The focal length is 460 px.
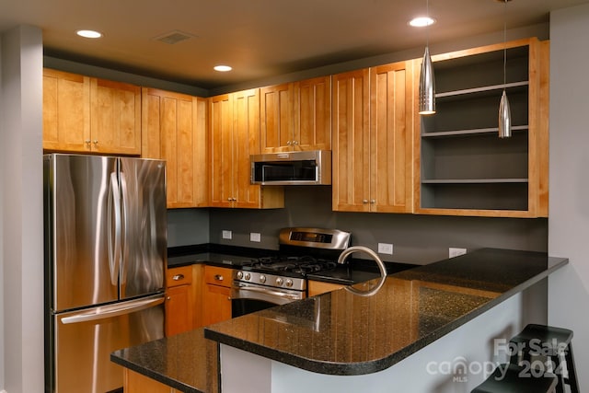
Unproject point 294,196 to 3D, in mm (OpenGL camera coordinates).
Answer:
(-4, 0, -4344)

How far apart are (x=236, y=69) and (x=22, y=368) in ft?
9.25

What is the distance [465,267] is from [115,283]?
7.89 feet

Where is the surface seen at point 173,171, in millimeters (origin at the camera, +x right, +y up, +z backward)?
(-1121, 230, -4277)

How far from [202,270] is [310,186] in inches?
48.9

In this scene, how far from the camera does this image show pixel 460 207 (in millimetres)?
3338

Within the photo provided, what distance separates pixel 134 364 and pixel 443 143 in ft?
8.55

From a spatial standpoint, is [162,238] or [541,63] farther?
[162,238]

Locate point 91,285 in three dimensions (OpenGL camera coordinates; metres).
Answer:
(-1.42, -0.63, -3.24)

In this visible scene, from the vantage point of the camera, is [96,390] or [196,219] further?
[196,219]

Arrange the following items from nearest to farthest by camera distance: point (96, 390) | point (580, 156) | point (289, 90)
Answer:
point (580, 156) → point (96, 390) → point (289, 90)

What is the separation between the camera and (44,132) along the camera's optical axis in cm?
334

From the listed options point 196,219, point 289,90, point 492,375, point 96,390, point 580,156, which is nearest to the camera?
point 492,375

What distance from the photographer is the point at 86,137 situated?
3.61m

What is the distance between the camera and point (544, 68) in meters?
2.78

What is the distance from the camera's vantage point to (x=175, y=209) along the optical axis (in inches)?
187

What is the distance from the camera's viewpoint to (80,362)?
3188mm

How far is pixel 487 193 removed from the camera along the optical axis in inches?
127

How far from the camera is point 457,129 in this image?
3354 millimetres

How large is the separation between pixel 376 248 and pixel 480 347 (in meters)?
1.40

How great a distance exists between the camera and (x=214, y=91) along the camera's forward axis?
4.96 meters

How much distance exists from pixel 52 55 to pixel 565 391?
170 inches

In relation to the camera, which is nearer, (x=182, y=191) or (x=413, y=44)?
(x=413, y=44)
